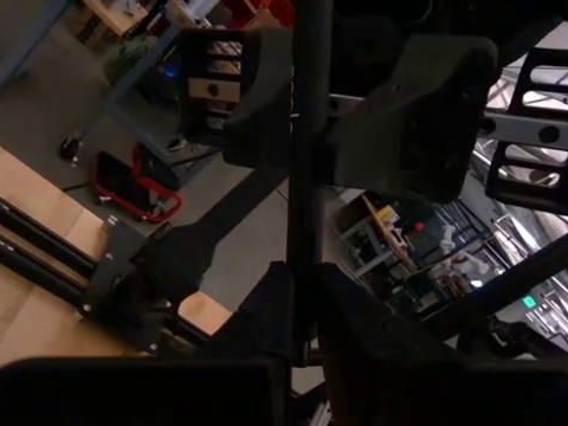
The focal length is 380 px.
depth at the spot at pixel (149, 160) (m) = 2.08
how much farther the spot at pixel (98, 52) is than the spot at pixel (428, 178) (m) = 3.12
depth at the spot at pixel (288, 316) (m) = 0.07
